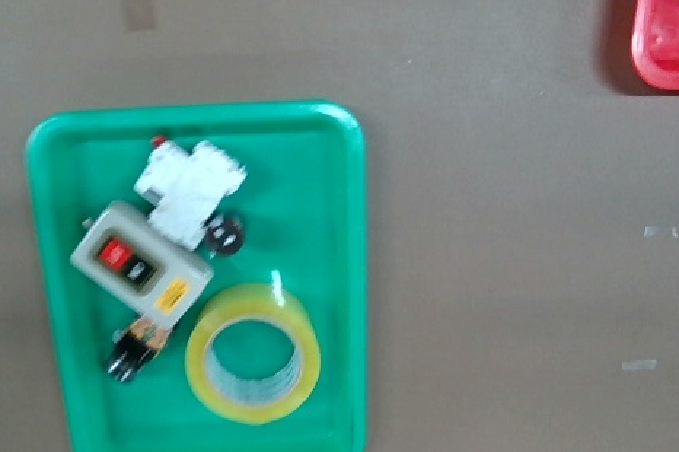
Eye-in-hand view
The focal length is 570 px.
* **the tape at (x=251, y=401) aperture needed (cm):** 10.9
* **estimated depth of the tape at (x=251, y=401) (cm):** 48.3
